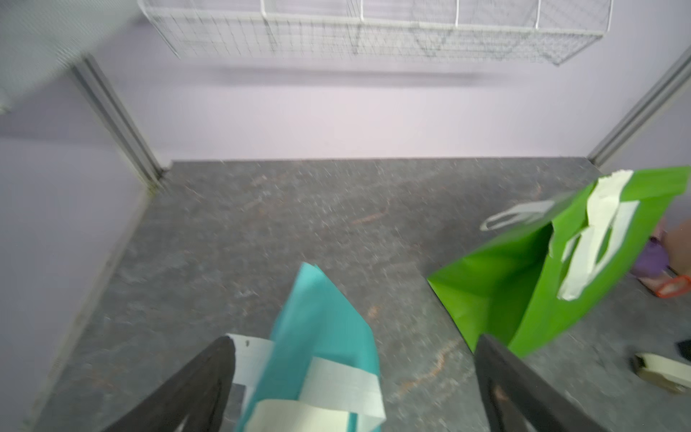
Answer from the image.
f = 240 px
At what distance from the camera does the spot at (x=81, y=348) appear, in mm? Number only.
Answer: 326
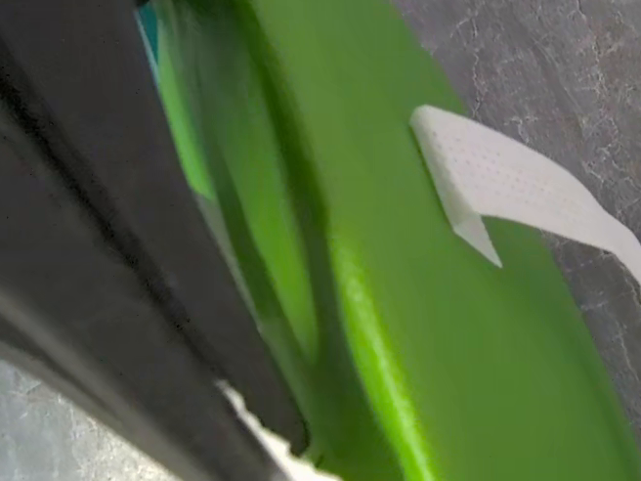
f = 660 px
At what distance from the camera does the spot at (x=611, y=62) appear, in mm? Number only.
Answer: 354
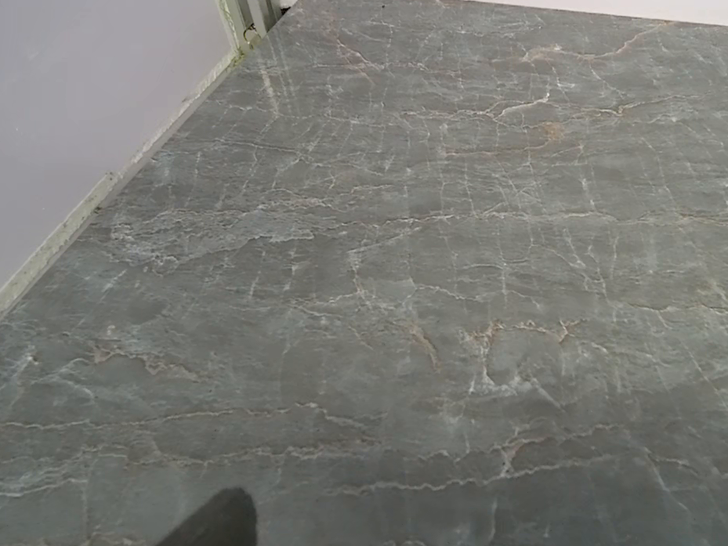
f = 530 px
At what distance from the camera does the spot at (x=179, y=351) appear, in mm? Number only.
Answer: 244
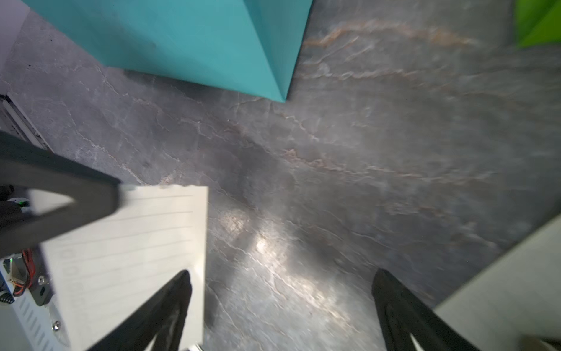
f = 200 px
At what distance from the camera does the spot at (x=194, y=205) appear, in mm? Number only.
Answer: 124
